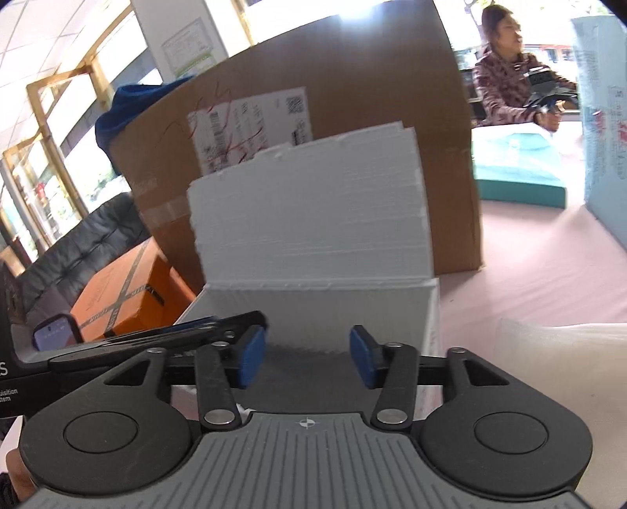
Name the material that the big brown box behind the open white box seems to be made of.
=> cardboard
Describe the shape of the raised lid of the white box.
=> The raised lid is a flat, roughly rectangular panel.
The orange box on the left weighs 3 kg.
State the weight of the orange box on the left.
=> 3 kg
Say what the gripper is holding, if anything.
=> nothing
Tell me which of the teal box near (517, 172) and the seated person near (509, 87) is more distant from the lens.
=> seated person
